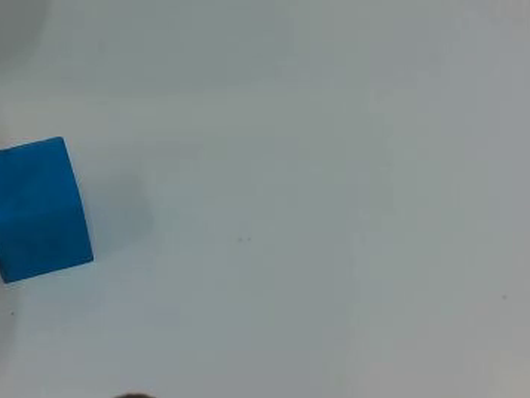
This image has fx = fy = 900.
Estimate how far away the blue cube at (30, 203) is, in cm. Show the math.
Real size: about 6.7 cm
Edges: (16, 147), (47, 272)
Size in the image = sqrt((47 - 16)^2 + (272 - 147)^2) = 129 px
Depth = focal length * real size / size in the image = 900 * 6.7 / 129 = 46.7 cm
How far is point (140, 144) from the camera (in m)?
0.535
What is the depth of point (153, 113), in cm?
55.2
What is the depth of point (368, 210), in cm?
49.7
